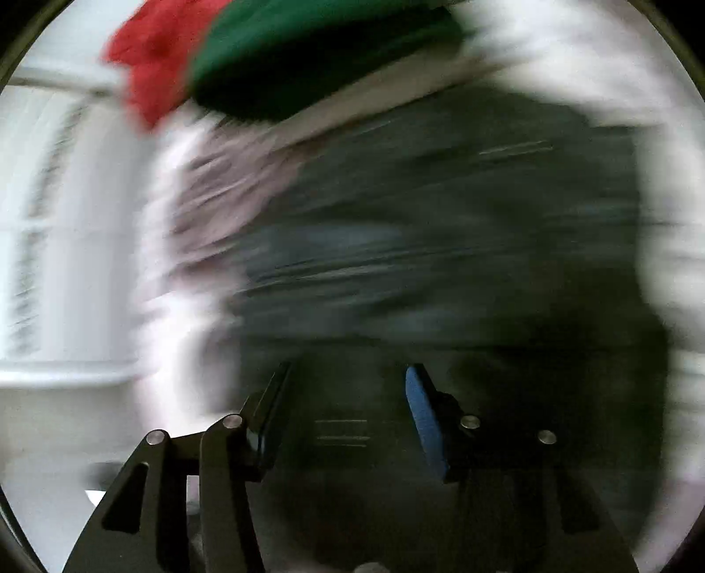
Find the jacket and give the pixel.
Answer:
(441,243)

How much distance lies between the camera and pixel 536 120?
96 millimetres

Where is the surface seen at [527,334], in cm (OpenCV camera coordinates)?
(8.8, 1.8, 11.2)

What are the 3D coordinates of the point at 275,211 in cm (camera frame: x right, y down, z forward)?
(-5.9, -6.9, 20.5)

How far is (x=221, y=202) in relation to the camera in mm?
259

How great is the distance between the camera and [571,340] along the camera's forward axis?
99 millimetres

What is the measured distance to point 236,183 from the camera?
0.806 feet

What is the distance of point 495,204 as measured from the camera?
115 mm

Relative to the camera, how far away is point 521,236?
0.354ft

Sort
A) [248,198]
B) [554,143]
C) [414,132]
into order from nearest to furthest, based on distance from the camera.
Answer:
[554,143] → [414,132] → [248,198]

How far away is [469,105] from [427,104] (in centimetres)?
2.7

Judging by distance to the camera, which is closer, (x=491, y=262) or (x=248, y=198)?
(x=491, y=262)

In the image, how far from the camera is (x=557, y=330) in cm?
10.3

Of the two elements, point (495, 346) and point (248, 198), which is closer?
point (495, 346)

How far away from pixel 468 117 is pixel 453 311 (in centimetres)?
11.2

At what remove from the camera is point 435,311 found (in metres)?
0.141

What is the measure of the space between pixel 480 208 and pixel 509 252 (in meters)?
0.026
